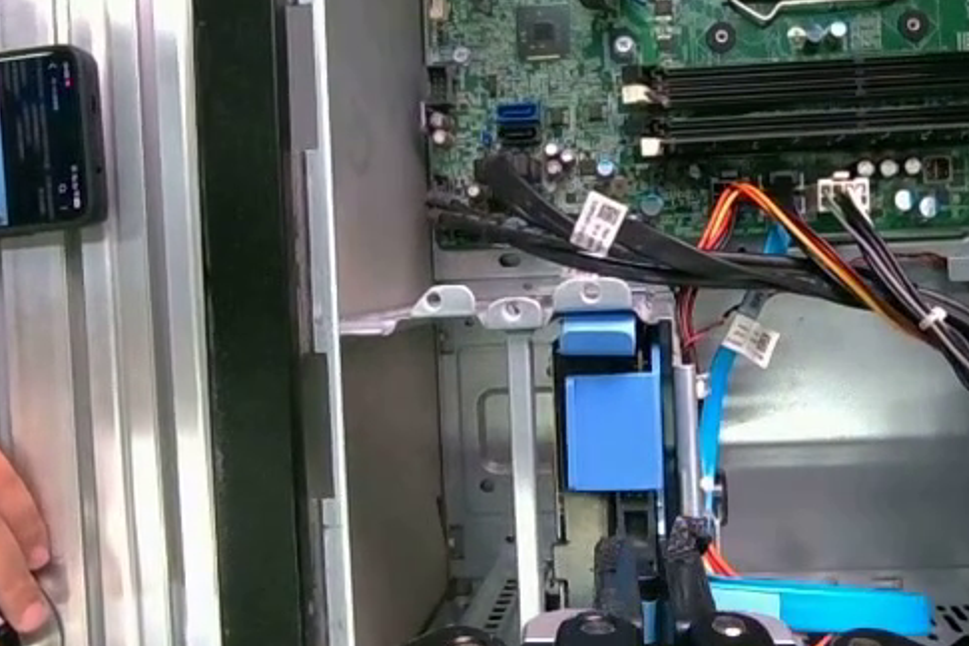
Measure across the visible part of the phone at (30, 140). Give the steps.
True size ≈ 7.9 cm
Opposite edges: (24, 49), (36, 230)
Size in the image = √((36 - 24)² + (230 - 49)²) = 181 px
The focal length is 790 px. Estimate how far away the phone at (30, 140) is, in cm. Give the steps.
Depth = focal length · true size / size in the image = 790 · 7.9 / 181 = 34.5 cm
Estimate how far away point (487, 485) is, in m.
0.334
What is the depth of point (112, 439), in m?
0.353
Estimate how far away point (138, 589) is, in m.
0.352
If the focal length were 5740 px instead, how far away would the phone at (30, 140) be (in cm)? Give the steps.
Depth = focal length · true size / size in the image = 5740 · 7.9 / 181 = 250.5 cm
